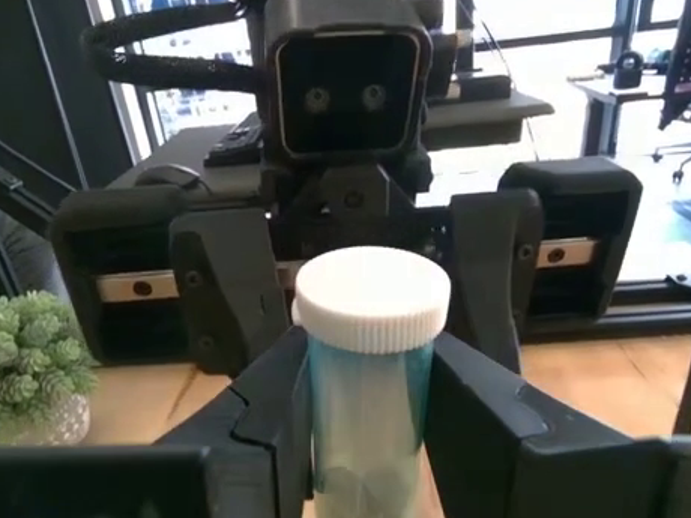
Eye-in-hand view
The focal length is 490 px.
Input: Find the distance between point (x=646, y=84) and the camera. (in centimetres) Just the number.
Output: 194.8
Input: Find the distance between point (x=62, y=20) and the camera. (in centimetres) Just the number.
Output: 239.9
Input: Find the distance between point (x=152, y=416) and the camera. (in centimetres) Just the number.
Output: 43.0
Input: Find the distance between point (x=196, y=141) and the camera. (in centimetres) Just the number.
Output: 110.4
